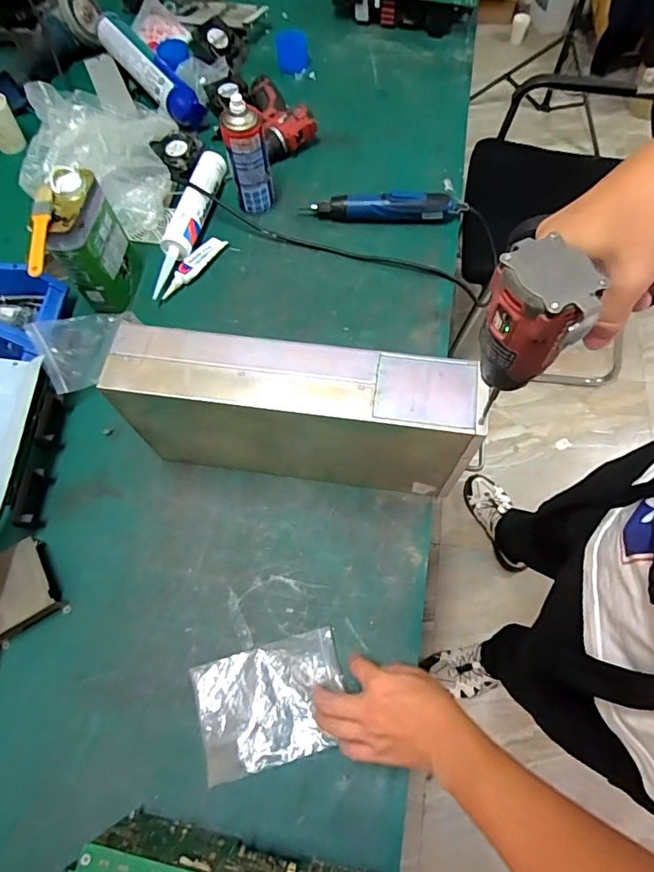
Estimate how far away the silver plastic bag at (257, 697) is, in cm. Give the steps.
Opposite edges: (200, 727), (343, 683)
Actual span ≈ 17.3 cm
Span in the image = √((343 − 200)² + (727 − 683)²) = 150 px
Focal length ≈ 490 px
Depth = focal length × actual span / span in the image = 490 × 17.3 / 150 = 56.5 cm
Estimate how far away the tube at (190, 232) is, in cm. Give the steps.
Opposite edges: (218, 153), (153, 299)
Actual span ≈ 27.5 cm
Span in the image = √((218 − 153)² + (299 − 153)²) = 160 px
Depth = focal length × actual span / span in the image = 490 × 27.5 / 160 = 84.2 cm
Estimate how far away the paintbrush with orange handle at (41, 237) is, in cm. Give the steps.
Opposite edges: (43, 185), (36, 278)
Actual span ≈ 12.1 cm
Span in the image = √((43 − 36)² + (278 − 185)²) = 93 px
Depth = focal length × actual span / span in the image = 490 × 12.1 / 93 = 63.8 cm
